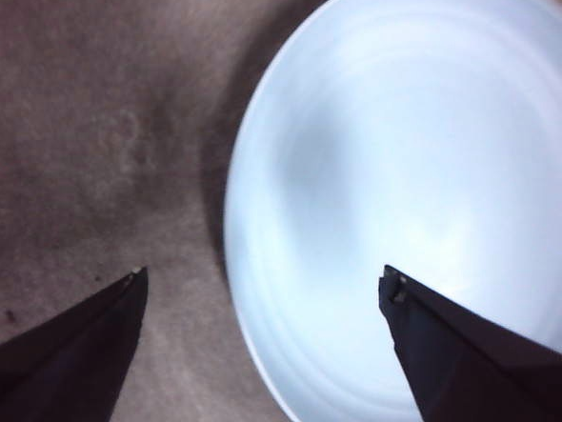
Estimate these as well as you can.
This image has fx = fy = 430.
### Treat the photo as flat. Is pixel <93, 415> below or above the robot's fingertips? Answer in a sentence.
In the photo, pixel <93, 415> is below the robot's fingertips.

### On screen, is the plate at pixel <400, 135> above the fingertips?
Yes.

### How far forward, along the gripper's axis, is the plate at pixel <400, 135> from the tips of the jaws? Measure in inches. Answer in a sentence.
Projected onto the approach axis, the distance from the fingertips to the plate at pixel <400, 135> comes to 2.4 in.

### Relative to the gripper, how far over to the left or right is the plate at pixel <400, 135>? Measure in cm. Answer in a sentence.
Measured sideways from the fingers, the position of the plate at pixel <400, 135> is 5.6 cm right.

